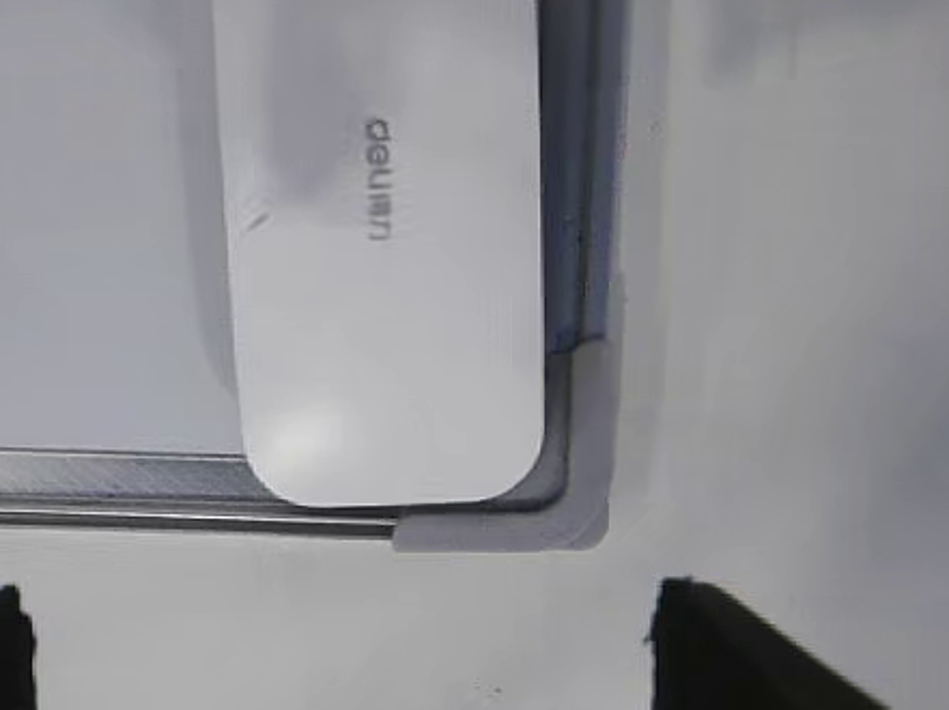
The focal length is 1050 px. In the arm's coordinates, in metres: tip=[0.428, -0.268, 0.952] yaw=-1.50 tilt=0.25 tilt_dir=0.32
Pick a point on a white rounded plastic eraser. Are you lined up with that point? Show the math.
White rounded plastic eraser: at (384, 211)
Spot straight below the gripper: (358, 446)
Error right in the picture ≈ 0.006 m
Error up in the picture ≈ 0.052 m
Picture right, in the arm's axes = (cos(yaw), sin(yaw)) = (cos(-1.50), sin(-1.50)) = (0.071, -0.997)
Picture up, in the arm's axes = (-sin(yaw), cos(yaw)) = (0.997, 0.071)
Move = error right * picture right + error up * picture up = 0.006 * (0.071, -0.997) + 0.052 * (0.997, 0.071) = (0.052, -0.002) m
Target = tip + move = (0.428, -0.268) + (0.052, -0.002) = (0.480, -0.270) m
Length of the move = sqrt(0.052^2 + (-0.002)^2) = 0.052 m
Lined up (within 0.02 m)? 0.052 >= 0.02, so no
